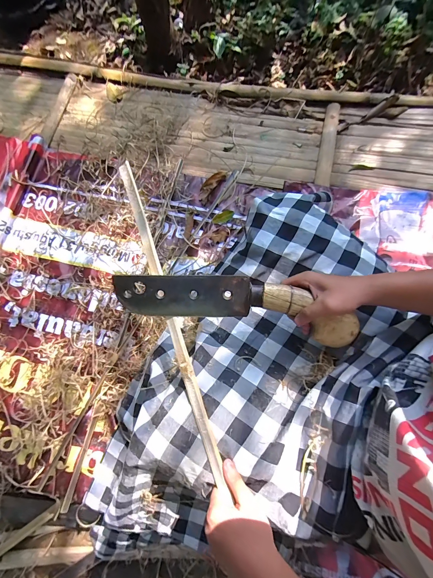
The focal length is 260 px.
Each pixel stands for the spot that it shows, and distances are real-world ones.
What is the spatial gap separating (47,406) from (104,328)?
20.7 centimetres

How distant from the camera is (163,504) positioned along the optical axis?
51.8 centimetres

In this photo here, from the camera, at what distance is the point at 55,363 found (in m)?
0.629

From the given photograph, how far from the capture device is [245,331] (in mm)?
490

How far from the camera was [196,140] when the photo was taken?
799 mm

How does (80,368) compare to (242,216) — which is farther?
(242,216)

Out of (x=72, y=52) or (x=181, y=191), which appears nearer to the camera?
(x=181, y=191)

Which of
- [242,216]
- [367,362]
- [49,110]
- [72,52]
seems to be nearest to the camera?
[367,362]

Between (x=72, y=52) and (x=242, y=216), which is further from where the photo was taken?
(x=72, y=52)

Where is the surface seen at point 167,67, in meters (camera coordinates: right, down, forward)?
(-0.279, -1.260, 1.506)

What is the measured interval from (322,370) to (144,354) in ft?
1.271

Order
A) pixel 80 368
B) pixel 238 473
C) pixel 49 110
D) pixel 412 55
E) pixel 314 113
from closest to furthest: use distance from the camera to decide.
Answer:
pixel 238 473 → pixel 80 368 → pixel 314 113 → pixel 49 110 → pixel 412 55

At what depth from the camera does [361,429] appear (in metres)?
0.366

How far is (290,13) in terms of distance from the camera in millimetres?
1402

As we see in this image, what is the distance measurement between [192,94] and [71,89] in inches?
16.68

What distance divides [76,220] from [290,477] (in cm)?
76.6

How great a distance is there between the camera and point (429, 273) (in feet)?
1.172

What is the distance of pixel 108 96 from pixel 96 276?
0.657 meters

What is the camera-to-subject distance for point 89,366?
62.8 centimetres

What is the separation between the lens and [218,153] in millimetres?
780

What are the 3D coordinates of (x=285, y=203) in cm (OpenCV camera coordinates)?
(13.0, -16.0, 49.5)

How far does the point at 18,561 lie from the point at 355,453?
1.182 metres

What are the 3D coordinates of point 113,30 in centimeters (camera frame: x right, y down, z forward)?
(-64.9, -163.0, 166.9)
